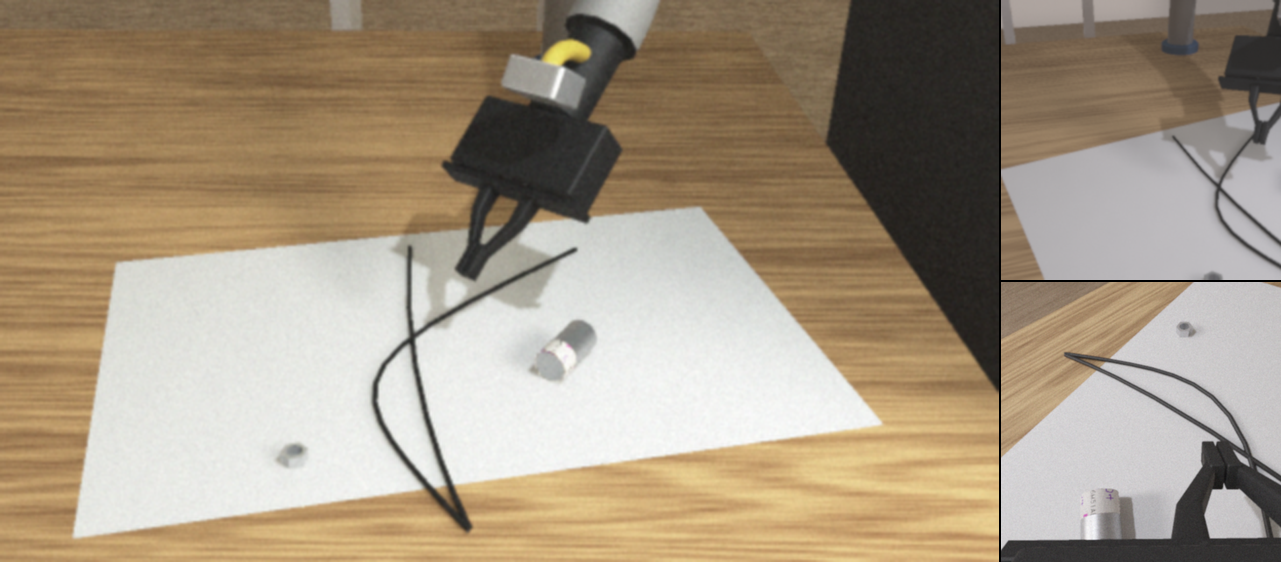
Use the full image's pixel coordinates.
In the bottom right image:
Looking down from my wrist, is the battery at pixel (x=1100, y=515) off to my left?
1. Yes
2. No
1. Yes
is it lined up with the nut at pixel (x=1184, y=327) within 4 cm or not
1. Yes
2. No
2. No
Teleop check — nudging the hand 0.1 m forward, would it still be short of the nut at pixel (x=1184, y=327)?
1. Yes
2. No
1. Yes
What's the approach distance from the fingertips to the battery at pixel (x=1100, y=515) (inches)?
0.3 in
